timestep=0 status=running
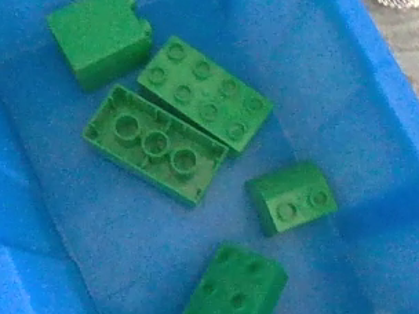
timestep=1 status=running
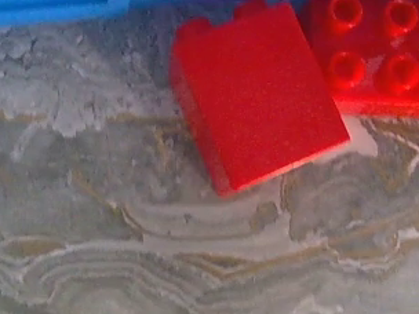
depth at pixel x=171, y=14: 16.3 centimeters
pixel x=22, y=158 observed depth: 15.4 centimeters
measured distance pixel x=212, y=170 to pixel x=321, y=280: 4.7 centimeters
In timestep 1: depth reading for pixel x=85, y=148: 15.6 centimeters
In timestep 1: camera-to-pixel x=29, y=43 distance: 15.8 centimeters
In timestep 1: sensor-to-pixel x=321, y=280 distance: 15.7 centimeters
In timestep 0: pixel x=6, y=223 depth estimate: 18.1 centimeters
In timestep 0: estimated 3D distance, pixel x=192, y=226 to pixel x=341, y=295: 8.4 centimeters
